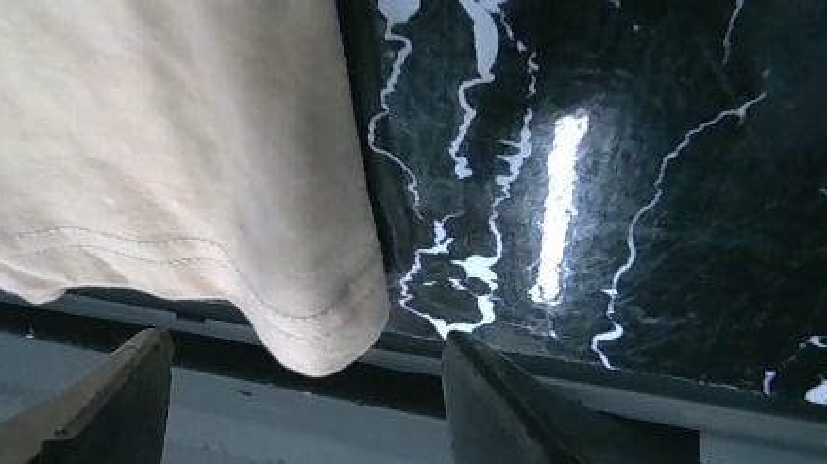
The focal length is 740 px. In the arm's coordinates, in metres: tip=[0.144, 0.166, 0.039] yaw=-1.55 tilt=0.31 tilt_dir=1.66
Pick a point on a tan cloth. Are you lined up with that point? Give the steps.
Tan cloth: pixel (23, 42)
Spot straight below the gripper: (323, 296)
Gap right in the image ≈ -0.070 m
Gap up in the image ≈ 0.037 m
Image right, in the arm's axes = (cos(yaw), sin(yaw)) = (cos(-1.55), sin(-1.55)) = (0.021, -1.000)
Image up, in the arm's axes = (-sin(yaw), cos(yaw)) = (1.000, 0.021)
Move = gap right * image right + gap up * image up = -0.070 * (0.021, -1.000) + 0.037 * (1.000, 0.021) = (0.036, 0.071) m
Target = tip + move = (0.144, 0.166) + (0.036, 0.071) = (0.180, 0.237) m
Distance to move = sqrt(0.036^2 + 0.071^2) = 0.080 m
Lined up (within 0.02 m)? 0.080 >= 0.02, so no
